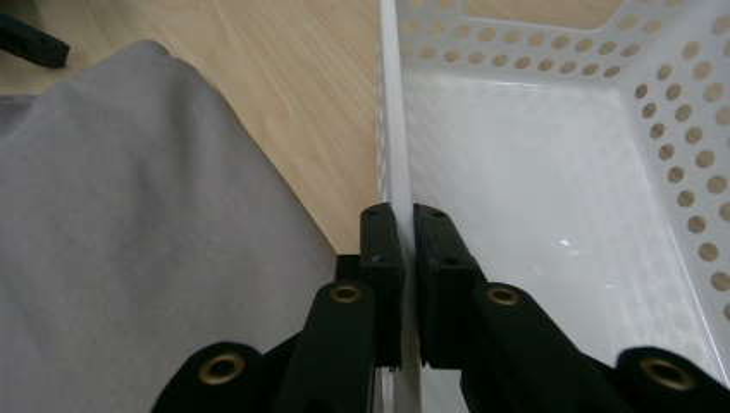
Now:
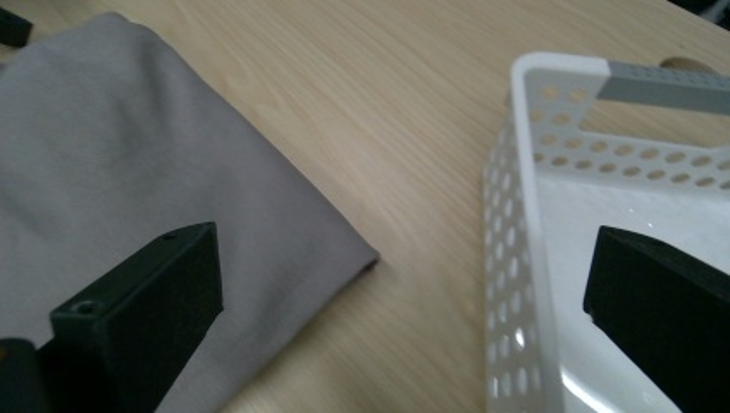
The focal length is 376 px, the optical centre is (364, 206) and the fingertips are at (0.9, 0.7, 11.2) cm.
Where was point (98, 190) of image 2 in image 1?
[100, 291]
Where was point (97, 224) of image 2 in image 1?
[94, 339]
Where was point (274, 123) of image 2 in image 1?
[314, 183]
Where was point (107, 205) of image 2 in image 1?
[108, 312]
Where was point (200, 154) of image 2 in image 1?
[224, 231]
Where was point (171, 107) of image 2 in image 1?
[197, 166]
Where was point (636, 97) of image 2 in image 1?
out of view
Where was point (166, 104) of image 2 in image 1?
[192, 161]
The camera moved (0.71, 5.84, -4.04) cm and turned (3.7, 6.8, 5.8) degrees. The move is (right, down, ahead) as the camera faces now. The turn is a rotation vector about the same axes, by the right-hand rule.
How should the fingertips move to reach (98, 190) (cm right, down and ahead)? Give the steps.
Same point in image 1: (100, 291)
Lens distortion: small
Without the rotation = (100, 291) rotated by (-3.7, -6.8, -5.8) degrees = (33, 359)
Shift in y = 359 - 190 = 169 px
Pixels from centre = 359 - 206 = 153 px
Depth = (focal length * move down - pixels from centre * move ahead) / shift = (376 * 5.84 - 153 * (-4.04)) / 169 = (2195.84 - (-618.12)) / 169 = 2813.96 / 169 = 16.7 cm
Right of the camera: about -12.0 cm
Down from the camera: about -0.7 cm
Offset = (right, down, depth) - fingertips = (-12.0, -0.7, 16.7) - (0.9, 0.7, 11.2) = (-12.9, -1.4, 5.5) cm
Between the fingers? no
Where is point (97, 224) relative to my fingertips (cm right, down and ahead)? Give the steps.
Same point in image 1: (94, 339)
Lens distortion: small
Without the rotation = (94, 339) rotated by (-3.7, -6.8, -5.8) degrees = (29, 415)
Shift in y = 415 - 224 = 191 px
Pixels from centre = 415 - 206 = 209 px
Depth = (focal length * move down - pixels from centre * move ahead) / shift = (376 * 5.84 - 209 * (-4.04)) / 191 = (2195.84 - (-844.36)) / 191 = 3040.2 / 191 = 15.9 cm
Right of the camera = (x - centre x) * depth / focal length = (97 - 364) * 15.9 / 376 = -11.3 cm
Down from the camera = (y - centre y) * depth / focal length = (224 - 206) * 15.9 / 376 = 0.8 cm
Offset = (right, down, depth) - fingertips = (-11.3, 0.8, 15.9) - (0.9, 0.7, 11.2) = (-12.2, 0.1, 4.7) cm
Between the fingers? no
